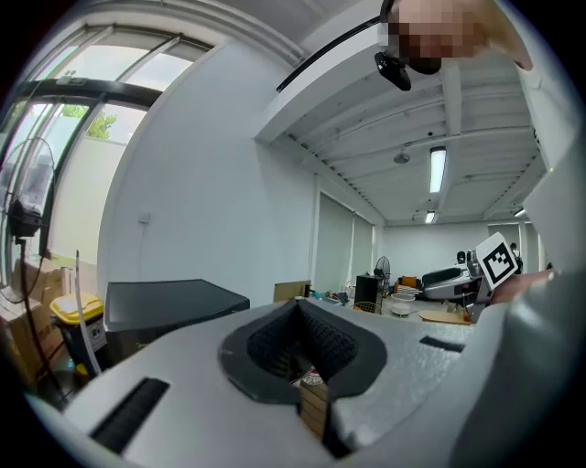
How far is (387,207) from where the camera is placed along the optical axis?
11.704 feet

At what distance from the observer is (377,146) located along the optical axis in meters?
1.59

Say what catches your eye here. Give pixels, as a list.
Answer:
- machine [168,307]

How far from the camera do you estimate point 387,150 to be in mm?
1592

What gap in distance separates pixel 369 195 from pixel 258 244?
2.98m

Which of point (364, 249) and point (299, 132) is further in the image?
point (364, 249)

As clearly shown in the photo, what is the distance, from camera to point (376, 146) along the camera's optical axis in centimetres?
159.1

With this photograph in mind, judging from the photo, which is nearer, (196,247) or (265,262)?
(196,247)

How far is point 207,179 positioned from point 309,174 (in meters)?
1.54

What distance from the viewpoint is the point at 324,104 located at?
1.17 m

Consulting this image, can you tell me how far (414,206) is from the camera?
306.0 cm

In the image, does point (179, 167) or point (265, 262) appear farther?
point (265, 262)

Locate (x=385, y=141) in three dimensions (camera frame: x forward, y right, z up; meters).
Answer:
(1.452, 1.218, 1.207)

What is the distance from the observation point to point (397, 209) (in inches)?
141.02

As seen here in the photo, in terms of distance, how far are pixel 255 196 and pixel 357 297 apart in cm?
233.3

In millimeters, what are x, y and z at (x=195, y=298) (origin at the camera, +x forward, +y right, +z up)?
(525, -455, -313)

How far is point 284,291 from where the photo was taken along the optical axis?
1.64 meters

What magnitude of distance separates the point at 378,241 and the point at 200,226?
5.20 meters
